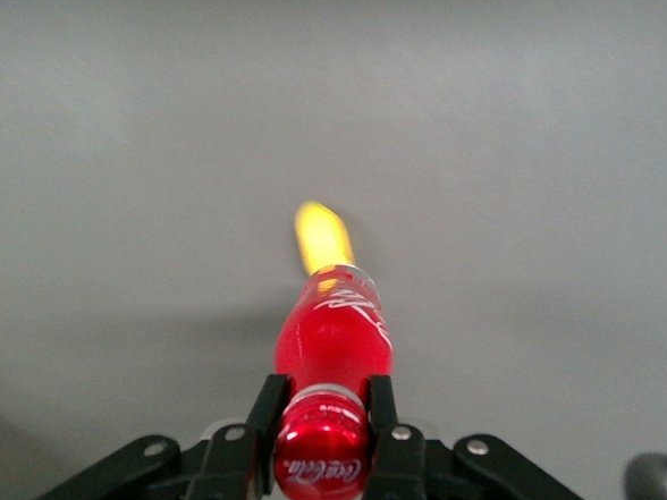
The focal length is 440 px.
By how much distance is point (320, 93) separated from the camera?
449 mm

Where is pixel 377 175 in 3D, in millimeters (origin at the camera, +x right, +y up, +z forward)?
(46, 79, 460)

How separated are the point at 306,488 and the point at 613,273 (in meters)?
0.48

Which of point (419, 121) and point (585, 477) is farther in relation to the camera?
point (585, 477)

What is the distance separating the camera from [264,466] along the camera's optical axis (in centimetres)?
11.6

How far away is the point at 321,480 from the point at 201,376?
0.43m

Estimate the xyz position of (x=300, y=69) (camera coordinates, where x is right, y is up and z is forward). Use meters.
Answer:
(-0.034, 0.184, 0.447)

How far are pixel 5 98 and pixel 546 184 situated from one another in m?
0.57

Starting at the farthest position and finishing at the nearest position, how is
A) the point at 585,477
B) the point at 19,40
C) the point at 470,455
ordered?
the point at 585,477 > the point at 19,40 > the point at 470,455

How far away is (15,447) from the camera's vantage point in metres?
0.52

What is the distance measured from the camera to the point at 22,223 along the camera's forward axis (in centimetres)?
48.2

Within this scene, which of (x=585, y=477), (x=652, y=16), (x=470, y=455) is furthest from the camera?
(x=585, y=477)

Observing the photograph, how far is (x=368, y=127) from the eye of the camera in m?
0.45

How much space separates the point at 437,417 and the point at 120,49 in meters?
0.53

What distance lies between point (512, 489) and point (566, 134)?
449 millimetres

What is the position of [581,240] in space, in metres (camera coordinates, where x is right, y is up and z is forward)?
(0.269, 0.010, 0.462)

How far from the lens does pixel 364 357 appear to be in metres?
0.15

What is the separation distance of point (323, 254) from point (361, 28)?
0.759 feet

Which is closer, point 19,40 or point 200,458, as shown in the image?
point 200,458

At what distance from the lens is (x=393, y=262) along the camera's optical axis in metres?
0.47

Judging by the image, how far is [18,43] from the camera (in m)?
0.45

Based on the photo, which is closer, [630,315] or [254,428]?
[254,428]

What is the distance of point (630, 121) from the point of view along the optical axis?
1.446 ft
